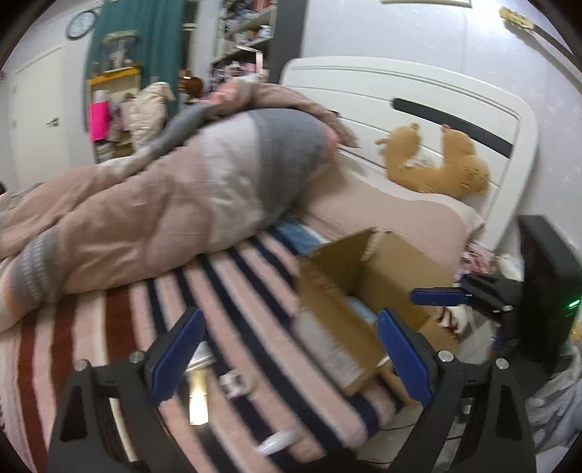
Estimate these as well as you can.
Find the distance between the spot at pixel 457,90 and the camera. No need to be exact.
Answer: Estimated at 53 cm.
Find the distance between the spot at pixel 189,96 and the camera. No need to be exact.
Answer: Estimated at 187 cm.
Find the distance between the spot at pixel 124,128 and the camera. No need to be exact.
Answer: Estimated at 172 cm.
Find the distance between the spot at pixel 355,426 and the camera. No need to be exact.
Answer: Estimated at 23 cm.
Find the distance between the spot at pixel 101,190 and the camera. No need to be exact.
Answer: Estimated at 35 cm.
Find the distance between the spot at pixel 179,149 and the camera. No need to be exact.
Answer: Estimated at 44 cm.
